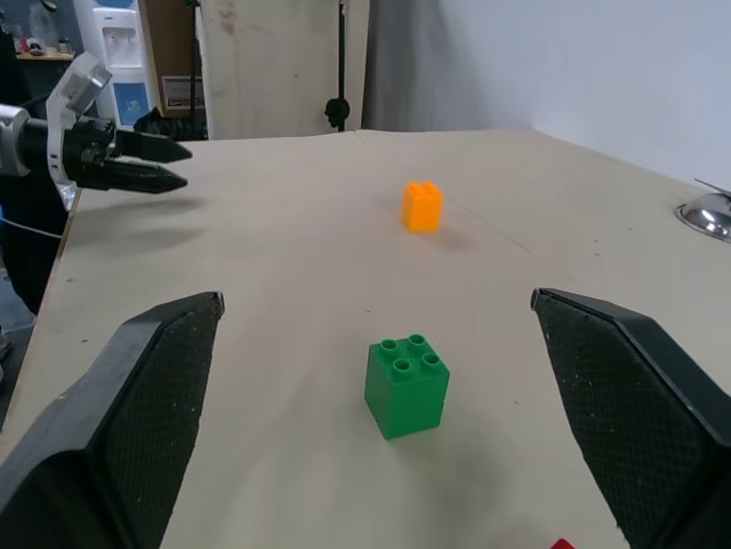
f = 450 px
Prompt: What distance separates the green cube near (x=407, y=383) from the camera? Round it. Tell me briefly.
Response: 21 cm from the camera.

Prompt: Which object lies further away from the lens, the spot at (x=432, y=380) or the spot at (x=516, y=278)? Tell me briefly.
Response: That's the spot at (x=516, y=278).

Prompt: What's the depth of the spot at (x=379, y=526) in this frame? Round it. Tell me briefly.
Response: 18 cm, roughly.

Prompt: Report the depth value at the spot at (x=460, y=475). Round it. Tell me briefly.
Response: 21 cm.

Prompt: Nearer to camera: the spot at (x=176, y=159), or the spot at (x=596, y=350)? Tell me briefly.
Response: The spot at (x=596, y=350) is closer.

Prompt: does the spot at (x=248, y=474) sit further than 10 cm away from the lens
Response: yes

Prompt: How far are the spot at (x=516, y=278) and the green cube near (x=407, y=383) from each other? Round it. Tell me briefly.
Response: Best guess: 20 cm.

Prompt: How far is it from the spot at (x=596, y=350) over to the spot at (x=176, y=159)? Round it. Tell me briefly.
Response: Around 48 cm.

